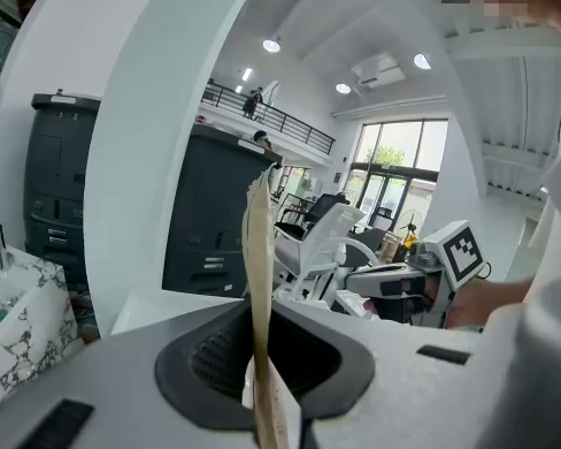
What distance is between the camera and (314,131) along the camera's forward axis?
244.51 inches

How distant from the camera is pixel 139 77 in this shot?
23.0cm

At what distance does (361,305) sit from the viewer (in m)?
0.814

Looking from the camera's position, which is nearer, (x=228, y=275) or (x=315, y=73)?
(x=228, y=275)

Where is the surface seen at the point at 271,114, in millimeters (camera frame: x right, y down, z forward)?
(-214, -3811, 5392)

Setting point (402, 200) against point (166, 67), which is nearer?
point (166, 67)

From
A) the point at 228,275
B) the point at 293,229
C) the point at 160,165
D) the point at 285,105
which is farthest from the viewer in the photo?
the point at 285,105

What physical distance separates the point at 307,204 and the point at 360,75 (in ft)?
14.876

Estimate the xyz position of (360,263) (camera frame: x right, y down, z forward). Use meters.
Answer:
(0.739, 0.354, 1.545)

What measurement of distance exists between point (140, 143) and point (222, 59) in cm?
638.4

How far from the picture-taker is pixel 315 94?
5.487 m

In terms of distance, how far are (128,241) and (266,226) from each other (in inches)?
18.07

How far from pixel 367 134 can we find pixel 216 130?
7229mm

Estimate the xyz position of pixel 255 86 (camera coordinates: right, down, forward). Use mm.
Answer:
(-702, -4624, 4832)

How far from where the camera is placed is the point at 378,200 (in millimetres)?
5456

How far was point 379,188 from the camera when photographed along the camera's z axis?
5.445m

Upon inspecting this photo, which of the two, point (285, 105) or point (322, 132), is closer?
point (285, 105)

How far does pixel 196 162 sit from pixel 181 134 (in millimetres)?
279

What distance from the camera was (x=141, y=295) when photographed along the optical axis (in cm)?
38.0

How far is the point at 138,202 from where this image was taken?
32.8 centimetres

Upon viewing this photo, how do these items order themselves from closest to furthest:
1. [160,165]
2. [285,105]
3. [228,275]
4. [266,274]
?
[266,274]
[160,165]
[228,275]
[285,105]

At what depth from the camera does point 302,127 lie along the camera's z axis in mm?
5981

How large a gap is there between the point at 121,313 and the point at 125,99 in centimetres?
50.5
